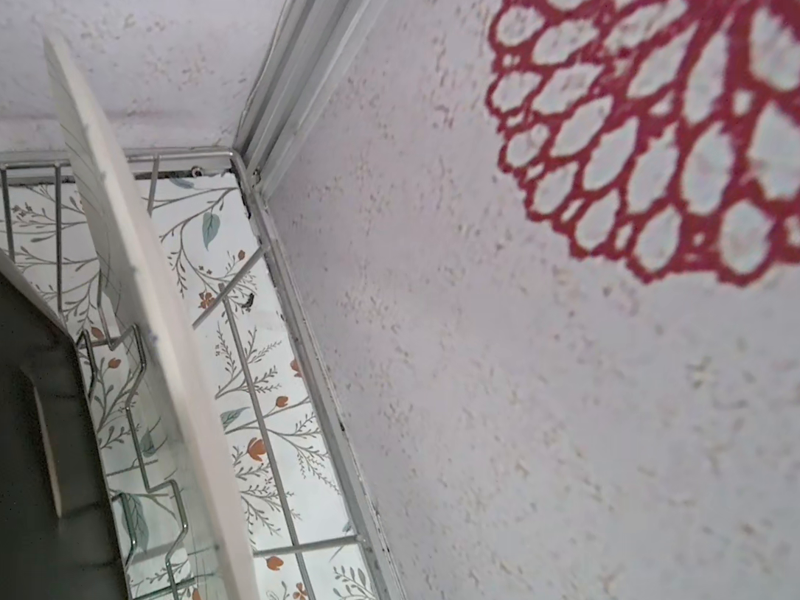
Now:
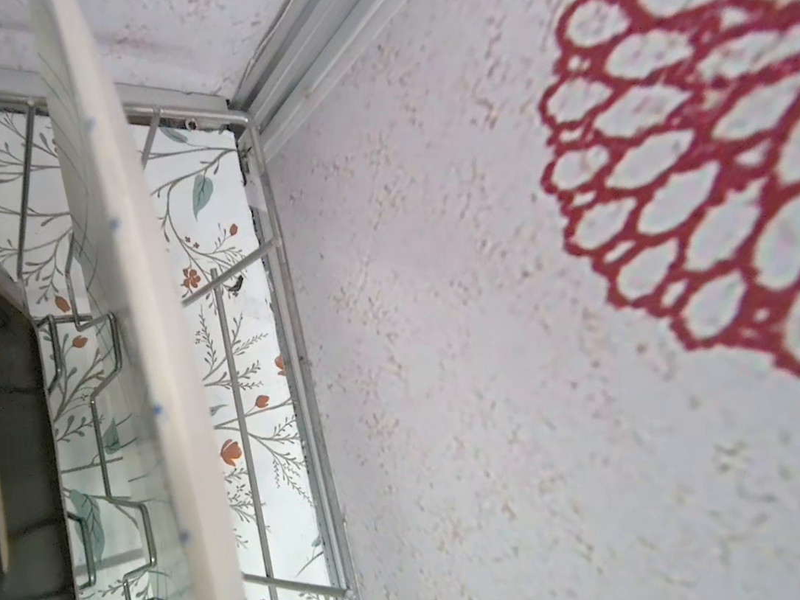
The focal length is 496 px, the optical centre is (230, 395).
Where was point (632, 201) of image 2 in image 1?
[574, 165]
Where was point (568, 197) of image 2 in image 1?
[522, 172]
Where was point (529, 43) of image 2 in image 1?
[468, 51]
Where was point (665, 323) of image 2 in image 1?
[622, 264]
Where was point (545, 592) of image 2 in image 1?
[566, 541]
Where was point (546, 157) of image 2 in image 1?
[499, 142]
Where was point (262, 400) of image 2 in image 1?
[282, 400]
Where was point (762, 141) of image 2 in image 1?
[667, 92]
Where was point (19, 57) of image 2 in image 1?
[49, 140]
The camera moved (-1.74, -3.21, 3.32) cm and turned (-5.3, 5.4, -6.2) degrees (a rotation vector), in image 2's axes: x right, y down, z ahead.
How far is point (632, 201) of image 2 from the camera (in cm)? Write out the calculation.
Match in image 1: (574, 165)
Lens distortion: small, but non-square pixels can throw off triangulation
Depth by eye: about 21.5 cm
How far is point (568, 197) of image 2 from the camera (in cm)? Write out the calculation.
Match in image 1: (522, 172)
Lens distortion: small, but non-square pixels can throw off triangulation
Depth by eye: about 23.7 cm
